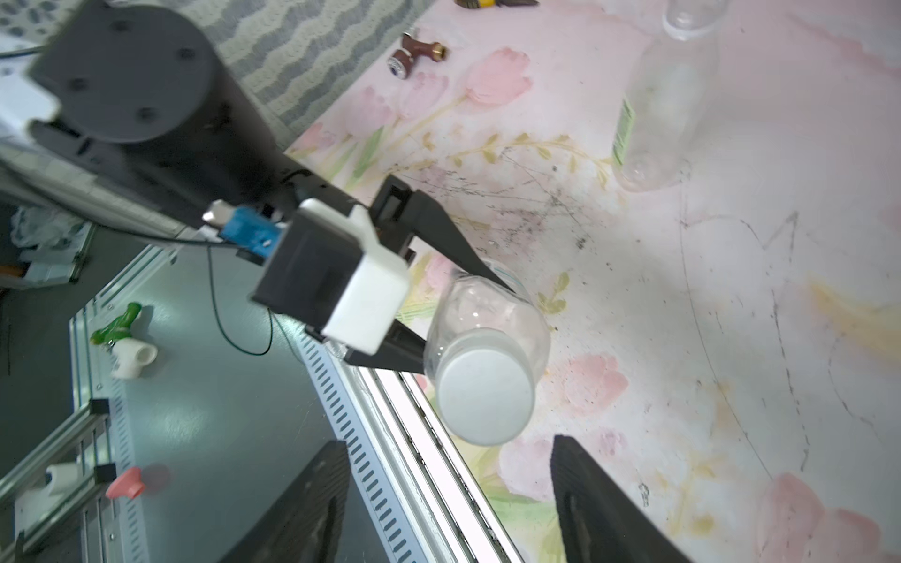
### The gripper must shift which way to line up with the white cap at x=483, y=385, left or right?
Right

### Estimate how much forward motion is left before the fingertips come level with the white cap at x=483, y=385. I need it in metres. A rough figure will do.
0.03 metres

